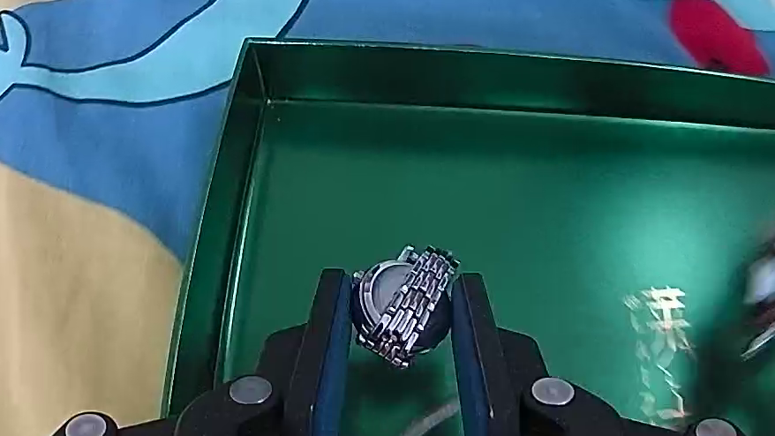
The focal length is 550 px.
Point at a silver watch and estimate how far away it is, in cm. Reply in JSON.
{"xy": [400, 297], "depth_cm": 11.7}
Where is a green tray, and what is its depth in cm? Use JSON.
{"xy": [587, 185], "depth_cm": 19.1}
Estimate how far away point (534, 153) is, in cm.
19.8
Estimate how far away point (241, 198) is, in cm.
17.6
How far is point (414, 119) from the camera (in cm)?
20.2
